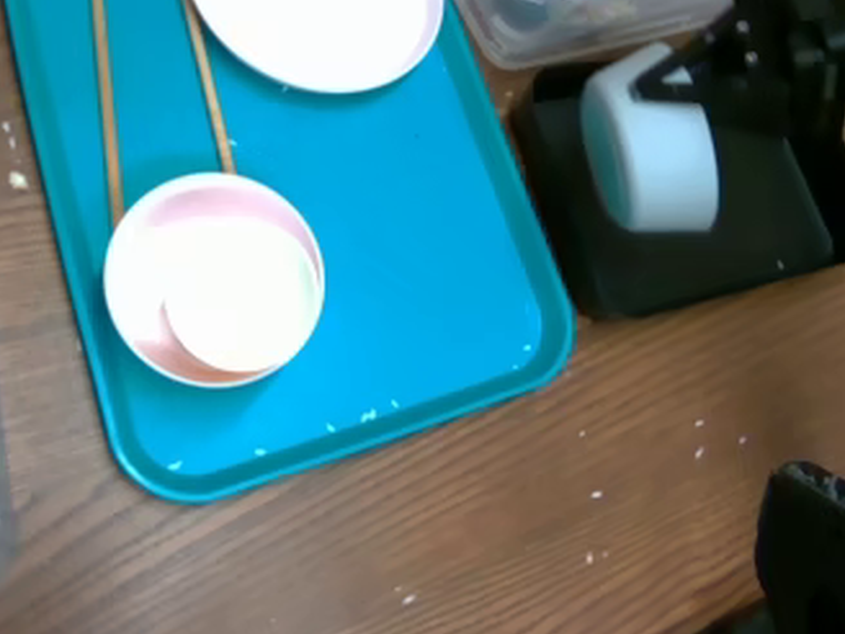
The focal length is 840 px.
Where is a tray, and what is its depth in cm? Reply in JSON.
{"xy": [444, 336], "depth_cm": 53.7}
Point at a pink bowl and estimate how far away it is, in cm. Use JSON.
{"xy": [191, 197], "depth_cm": 47.0}
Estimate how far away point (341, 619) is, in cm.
46.2
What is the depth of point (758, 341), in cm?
61.2
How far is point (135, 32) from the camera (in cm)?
54.3
